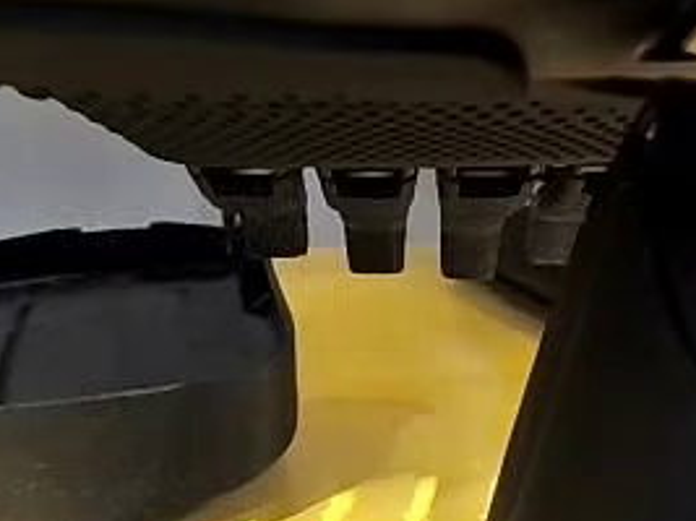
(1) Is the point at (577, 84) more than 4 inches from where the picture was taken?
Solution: No.
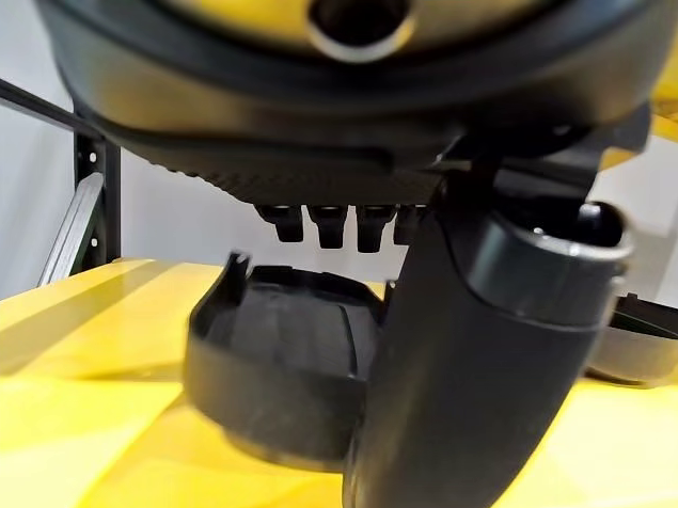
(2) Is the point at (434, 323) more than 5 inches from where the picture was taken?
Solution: No.
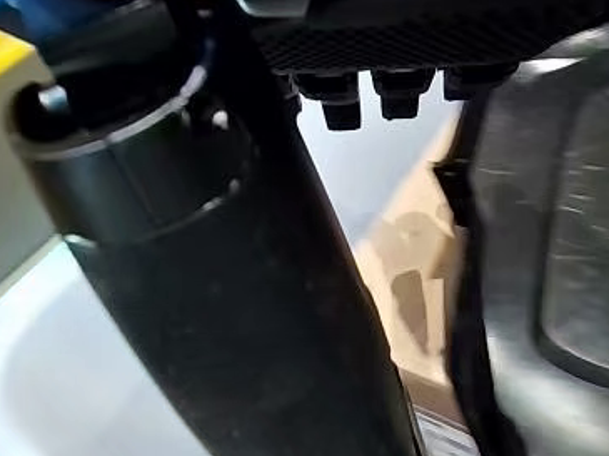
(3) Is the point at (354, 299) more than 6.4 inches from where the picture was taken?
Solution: No.
